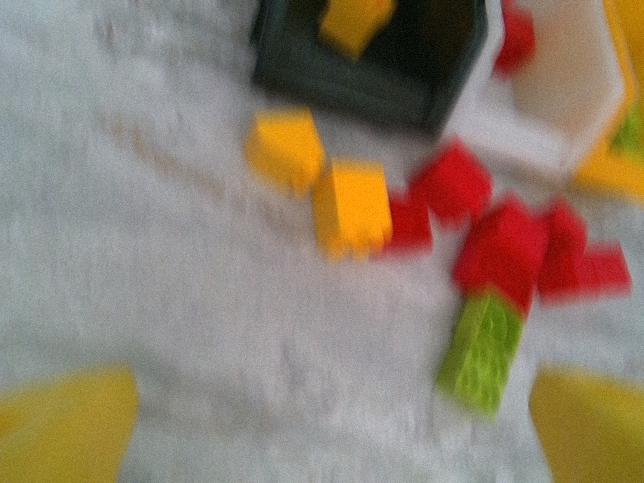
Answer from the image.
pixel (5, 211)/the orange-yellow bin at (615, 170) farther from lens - the orange-yellow bin at (615, 170)
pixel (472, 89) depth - 23.6 cm
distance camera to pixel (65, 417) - 7.0 cm
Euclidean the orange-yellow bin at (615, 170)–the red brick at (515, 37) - 13.1 cm
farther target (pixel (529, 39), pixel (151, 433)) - pixel (529, 39)
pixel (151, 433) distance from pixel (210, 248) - 8.7 cm
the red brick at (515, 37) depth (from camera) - 31.3 cm
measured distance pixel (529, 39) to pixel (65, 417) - 38.4 cm
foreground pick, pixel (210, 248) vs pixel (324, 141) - pixel (210, 248)
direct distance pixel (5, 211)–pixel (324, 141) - 16.7 cm
